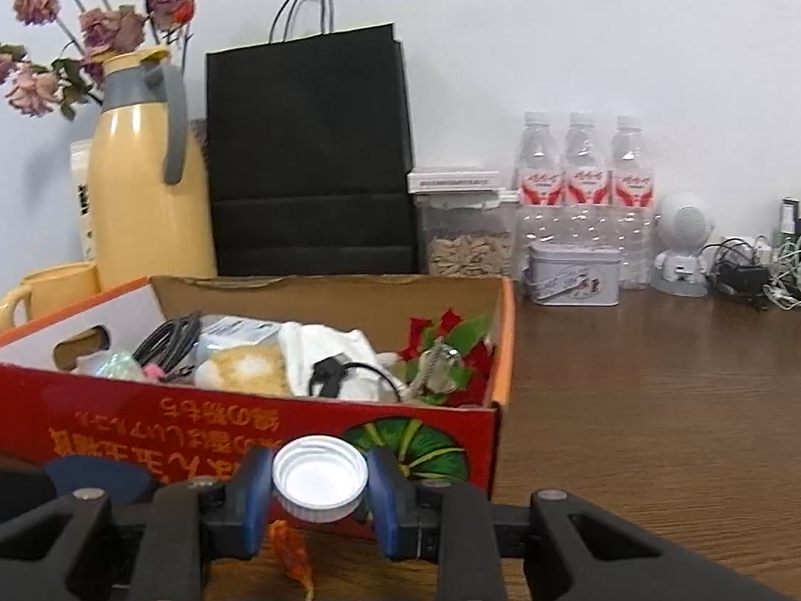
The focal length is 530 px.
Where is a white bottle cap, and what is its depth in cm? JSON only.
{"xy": [320, 474], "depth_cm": 12.3}
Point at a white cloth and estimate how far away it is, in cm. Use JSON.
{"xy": [304, 345], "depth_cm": 28.9}
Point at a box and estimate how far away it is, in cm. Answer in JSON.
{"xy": [37, 412], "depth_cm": 27.5}
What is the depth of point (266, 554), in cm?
22.3
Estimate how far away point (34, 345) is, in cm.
35.7
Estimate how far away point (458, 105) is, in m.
0.651
